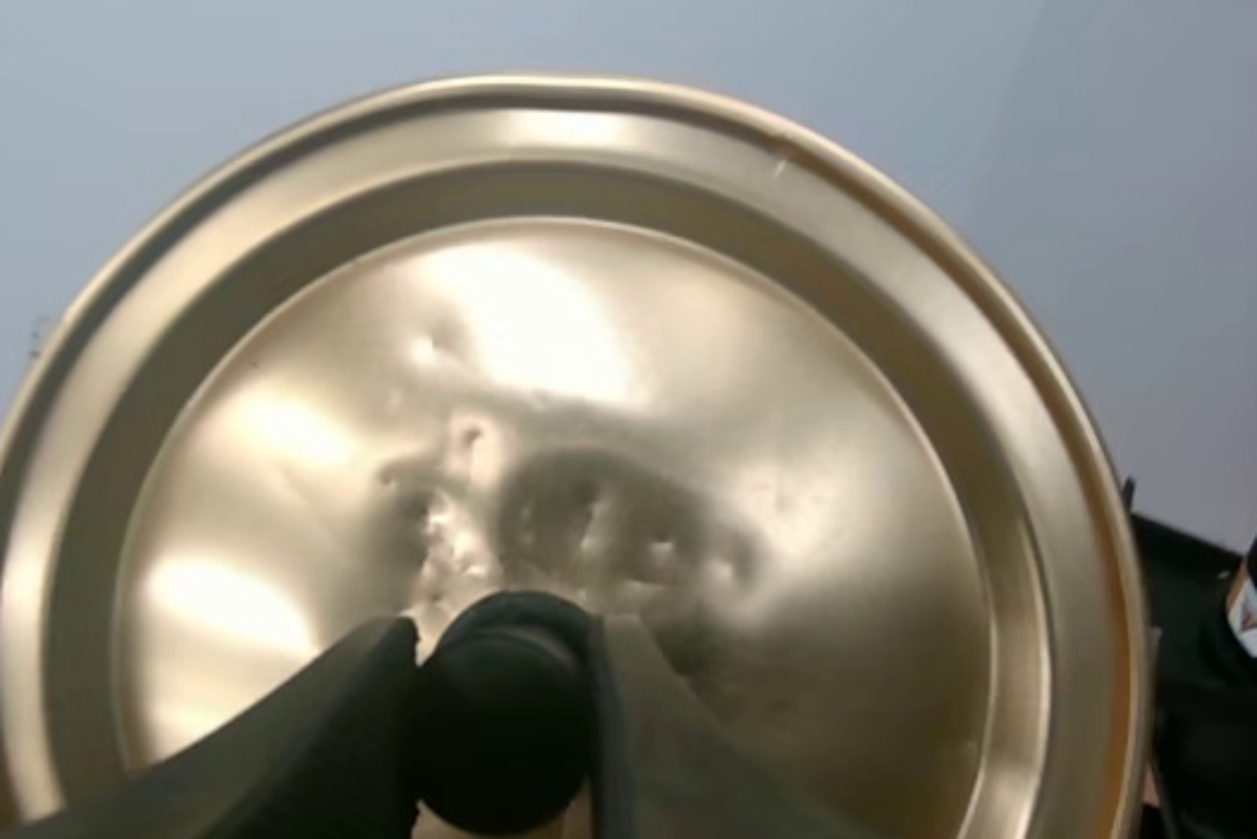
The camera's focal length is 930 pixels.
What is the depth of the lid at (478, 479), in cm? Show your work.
Physical size ≈ 16.6 cm
Endpoints: (12, 413), (1138, 574)
Size in the image = √((1138 − 12)² + (574 − 413)²) = 1137 px
Depth = focal length × physical size / size in the image = 930 × 16.6 / 1137 = 13.6 cm
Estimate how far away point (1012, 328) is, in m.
0.13
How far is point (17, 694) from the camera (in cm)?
13.9
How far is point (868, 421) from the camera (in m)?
0.14
